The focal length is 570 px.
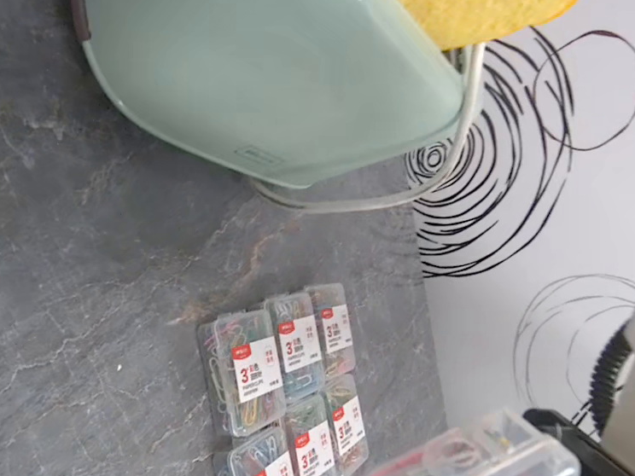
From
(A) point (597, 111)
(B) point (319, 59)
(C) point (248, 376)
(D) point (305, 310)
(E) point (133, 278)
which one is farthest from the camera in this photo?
(A) point (597, 111)

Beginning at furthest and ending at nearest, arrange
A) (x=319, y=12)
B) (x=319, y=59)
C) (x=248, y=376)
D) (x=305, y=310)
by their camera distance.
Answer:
(x=305, y=310), (x=248, y=376), (x=319, y=59), (x=319, y=12)

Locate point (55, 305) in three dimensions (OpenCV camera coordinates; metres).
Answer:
(-0.128, 0.032, 0.277)

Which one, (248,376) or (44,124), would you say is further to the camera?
(248,376)

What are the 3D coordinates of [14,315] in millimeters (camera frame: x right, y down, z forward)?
(-139, 34, 258)

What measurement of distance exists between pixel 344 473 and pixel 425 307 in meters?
0.31

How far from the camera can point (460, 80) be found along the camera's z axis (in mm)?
354

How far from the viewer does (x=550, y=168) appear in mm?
706

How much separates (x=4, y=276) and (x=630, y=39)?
2.223 ft

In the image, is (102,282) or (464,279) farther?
(464,279)

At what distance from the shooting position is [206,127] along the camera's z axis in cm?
33.4

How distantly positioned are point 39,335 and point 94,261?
4.9 cm

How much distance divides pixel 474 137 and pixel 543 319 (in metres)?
0.23

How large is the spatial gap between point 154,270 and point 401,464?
0.782 ft

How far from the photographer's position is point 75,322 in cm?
28.4

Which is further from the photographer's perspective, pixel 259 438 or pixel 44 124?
pixel 259 438

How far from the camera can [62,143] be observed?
30.2 cm

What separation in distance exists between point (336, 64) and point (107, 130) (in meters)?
0.14

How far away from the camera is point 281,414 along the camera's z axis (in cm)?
37.7

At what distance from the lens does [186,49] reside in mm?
285

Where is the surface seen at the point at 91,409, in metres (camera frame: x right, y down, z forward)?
(-0.115, 0.082, 0.281)

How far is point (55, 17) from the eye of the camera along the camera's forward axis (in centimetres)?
31.5

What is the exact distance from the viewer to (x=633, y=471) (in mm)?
189
